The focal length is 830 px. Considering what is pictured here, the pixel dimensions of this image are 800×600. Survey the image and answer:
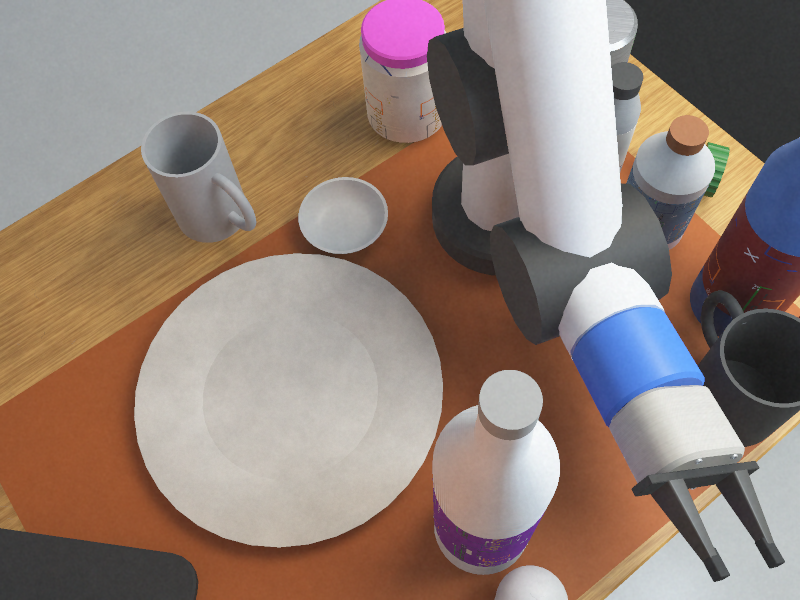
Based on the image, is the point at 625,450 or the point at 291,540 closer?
the point at 625,450

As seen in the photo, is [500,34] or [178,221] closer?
[500,34]

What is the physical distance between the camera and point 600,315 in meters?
0.582

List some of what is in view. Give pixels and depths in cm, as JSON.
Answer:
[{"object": "mug", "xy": [754, 365], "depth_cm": 70.6}, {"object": "plate", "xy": [288, 400], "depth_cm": 71.5}]

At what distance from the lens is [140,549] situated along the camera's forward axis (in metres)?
0.660

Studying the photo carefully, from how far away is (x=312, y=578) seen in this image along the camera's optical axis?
65.3 cm

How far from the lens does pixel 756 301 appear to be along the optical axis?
2.163 feet

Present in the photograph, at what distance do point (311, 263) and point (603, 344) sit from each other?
0.298 m

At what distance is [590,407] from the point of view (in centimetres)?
70.5

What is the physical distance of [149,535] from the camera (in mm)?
673

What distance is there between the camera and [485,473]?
1.487ft

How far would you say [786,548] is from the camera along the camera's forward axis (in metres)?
1.334

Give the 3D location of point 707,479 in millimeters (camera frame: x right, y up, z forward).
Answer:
(201, -118, 546)

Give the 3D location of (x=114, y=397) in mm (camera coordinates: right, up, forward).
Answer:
(-249, -85, 727)

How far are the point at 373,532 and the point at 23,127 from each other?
1.464 metres

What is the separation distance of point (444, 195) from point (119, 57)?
1.349m

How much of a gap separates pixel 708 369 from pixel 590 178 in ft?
0.624

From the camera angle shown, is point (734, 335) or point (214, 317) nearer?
point (734, 335)
